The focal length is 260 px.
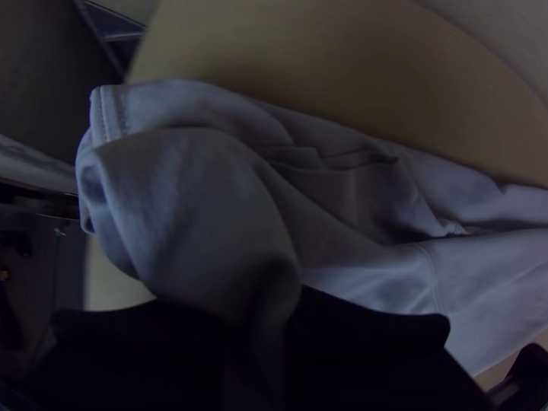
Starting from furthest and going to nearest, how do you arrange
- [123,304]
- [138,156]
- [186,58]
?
[186,58] → [123,304] → [138,156]

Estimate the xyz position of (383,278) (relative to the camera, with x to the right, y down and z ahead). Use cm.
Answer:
(6.2, 4.0, 13.5)

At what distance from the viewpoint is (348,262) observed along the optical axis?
0.411 feet

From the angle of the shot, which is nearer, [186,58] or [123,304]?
[123,304]

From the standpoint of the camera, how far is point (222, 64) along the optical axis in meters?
0.157

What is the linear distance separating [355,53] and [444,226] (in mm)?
142

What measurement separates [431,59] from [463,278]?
19.2 centimetres

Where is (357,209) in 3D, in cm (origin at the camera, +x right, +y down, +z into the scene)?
(4.8, 0.2, 14.7)

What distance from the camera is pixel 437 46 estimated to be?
7.54 inches

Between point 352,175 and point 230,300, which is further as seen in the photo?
point 352,175

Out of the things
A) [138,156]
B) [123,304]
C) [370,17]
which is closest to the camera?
[138,156]

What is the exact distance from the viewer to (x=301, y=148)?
0.142 meters

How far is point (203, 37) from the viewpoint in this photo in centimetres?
15.8

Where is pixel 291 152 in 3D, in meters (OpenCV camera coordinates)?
(0.009, -0.029, 0.141)

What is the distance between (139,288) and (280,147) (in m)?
0.115

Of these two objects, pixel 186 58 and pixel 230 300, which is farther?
pixel 186 58

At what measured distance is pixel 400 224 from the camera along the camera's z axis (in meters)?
0.151

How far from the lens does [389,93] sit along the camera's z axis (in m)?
0.173

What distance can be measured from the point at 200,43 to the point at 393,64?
0.496 feet

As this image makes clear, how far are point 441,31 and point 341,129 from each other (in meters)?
0.214

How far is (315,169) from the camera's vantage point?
0.475 feet

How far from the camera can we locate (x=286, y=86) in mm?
161

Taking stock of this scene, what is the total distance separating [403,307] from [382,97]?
0.145 m
